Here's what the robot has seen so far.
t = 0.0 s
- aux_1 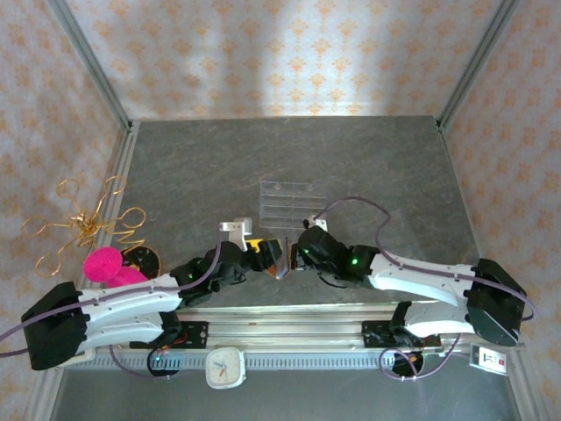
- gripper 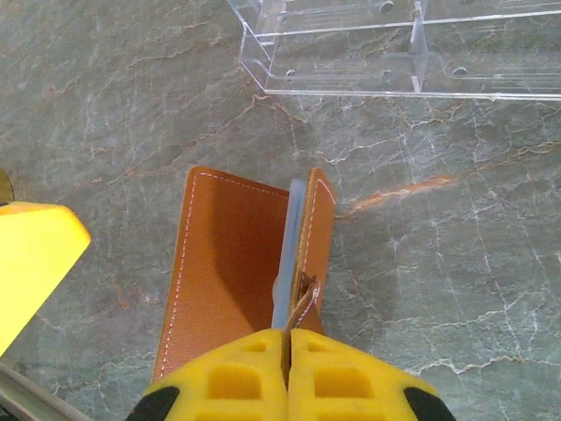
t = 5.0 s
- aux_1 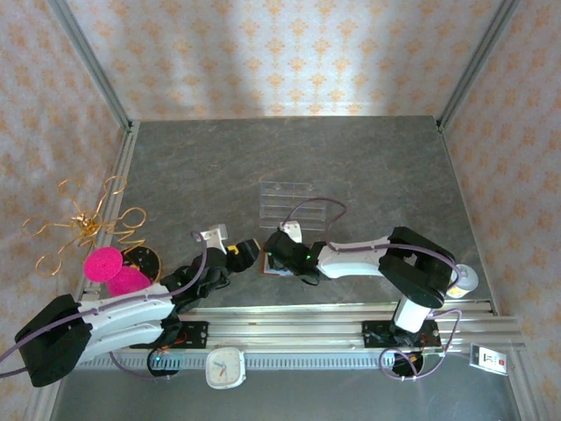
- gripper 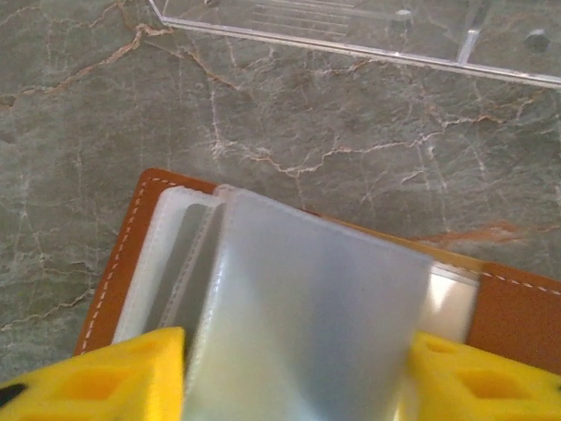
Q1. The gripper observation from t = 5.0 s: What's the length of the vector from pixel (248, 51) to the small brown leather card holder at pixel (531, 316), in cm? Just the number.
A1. 11.1

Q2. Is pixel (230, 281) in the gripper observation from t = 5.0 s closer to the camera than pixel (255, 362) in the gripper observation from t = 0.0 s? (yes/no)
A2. no

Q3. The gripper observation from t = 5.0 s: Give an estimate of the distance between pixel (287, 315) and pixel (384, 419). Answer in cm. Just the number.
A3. 3.4

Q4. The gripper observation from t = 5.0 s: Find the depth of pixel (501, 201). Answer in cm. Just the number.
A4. 9.5

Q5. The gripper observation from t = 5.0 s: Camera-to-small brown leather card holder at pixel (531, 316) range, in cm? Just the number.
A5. 8.7

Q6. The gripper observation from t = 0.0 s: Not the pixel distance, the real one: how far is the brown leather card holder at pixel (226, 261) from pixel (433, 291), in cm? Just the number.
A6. 9.8

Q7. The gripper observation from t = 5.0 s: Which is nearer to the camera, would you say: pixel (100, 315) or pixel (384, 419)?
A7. pixel (384, 419)

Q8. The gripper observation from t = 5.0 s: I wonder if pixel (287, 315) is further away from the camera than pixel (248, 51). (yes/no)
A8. no

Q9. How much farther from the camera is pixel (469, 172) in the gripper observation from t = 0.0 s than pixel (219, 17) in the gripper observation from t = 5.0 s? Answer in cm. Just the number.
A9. 4.7

